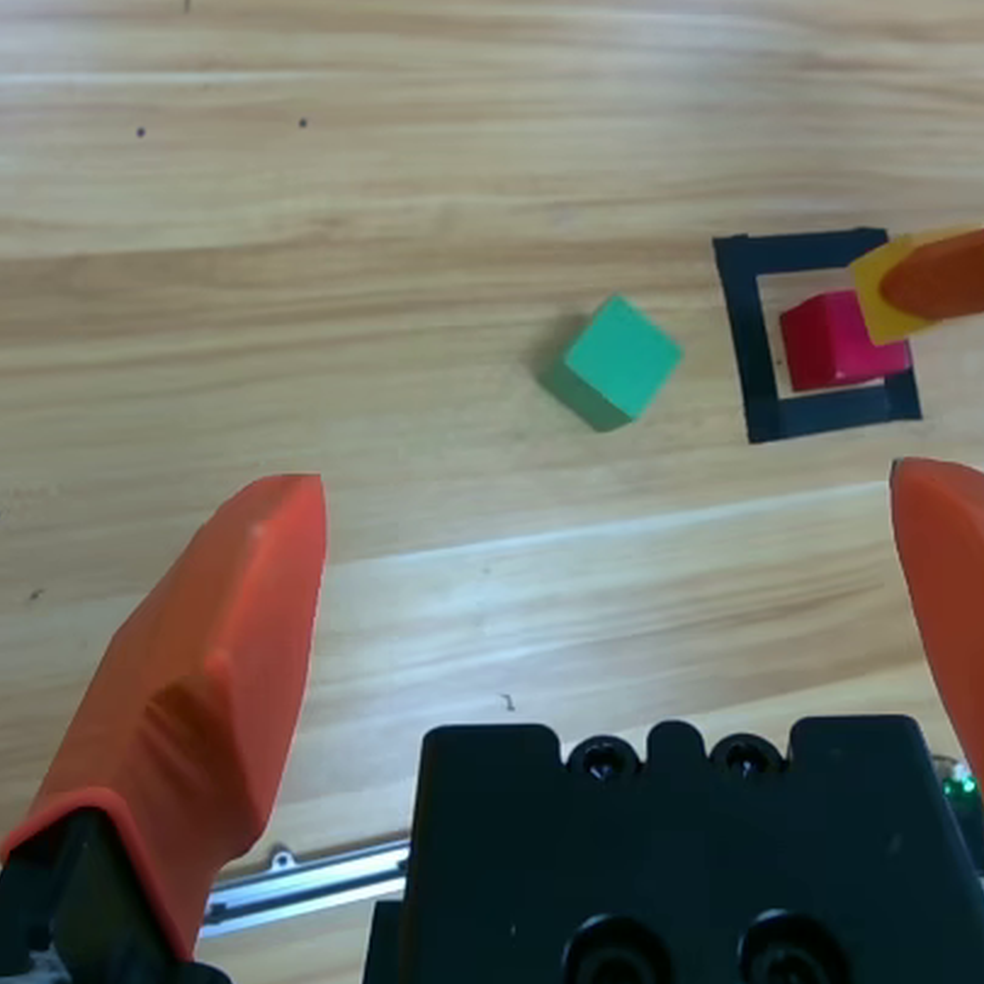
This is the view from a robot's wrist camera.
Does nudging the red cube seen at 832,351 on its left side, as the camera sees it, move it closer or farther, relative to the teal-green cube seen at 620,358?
farther
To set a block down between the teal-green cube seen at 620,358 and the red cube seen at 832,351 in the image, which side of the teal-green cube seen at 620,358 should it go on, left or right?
right
